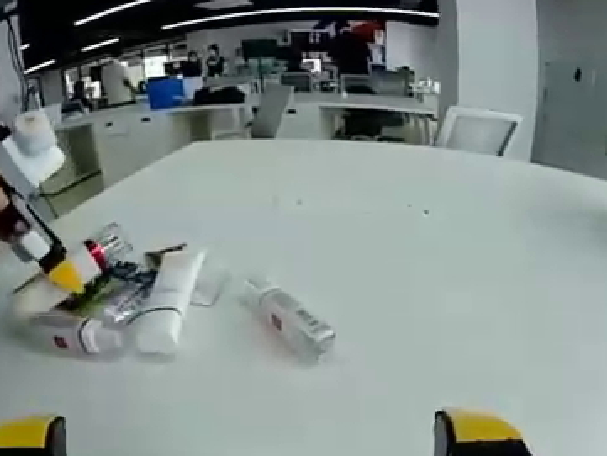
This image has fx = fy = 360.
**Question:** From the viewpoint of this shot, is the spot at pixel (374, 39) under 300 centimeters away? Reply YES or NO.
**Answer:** NO

